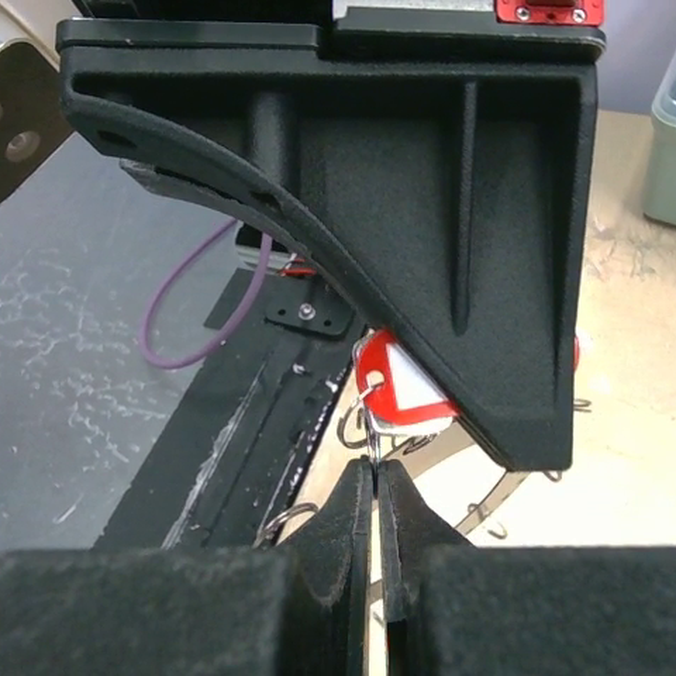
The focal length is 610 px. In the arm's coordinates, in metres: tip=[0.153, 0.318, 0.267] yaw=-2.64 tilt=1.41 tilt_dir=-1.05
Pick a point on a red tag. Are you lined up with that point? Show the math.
Red tag: pixel (409, 402)
Going straight down, the gripper lands at: (376, 454)
Gap right in the picture ≈ 0.008 m
Gap up in the picture ≈ 0.002 m
Picture right, in the arm's axes = (cos(yaw), sin(yaw)) = (cos(-2.64), sin(-2.64)) = (-0.877, -0.481)
Picture up, in the arm's axes = (-sin(yaw), cos(yaw)) = (0.481, -0.877)
Move = gap right · picture right + gap up · picture up = 0.008 · (-0.877, -0.481) + 0.002 · (0.481, -0.877) = (-0.006, -0.006) m
New position = tip + move = (0.153, 0.318) + (-0.006, -0.006) = (0.147, 0.312) m
Distance to move = √((-0.006)² + (-0.006)²) = 0.008 m
Lined up (within 0.02 m)? 0.008 < 0.02, so yes
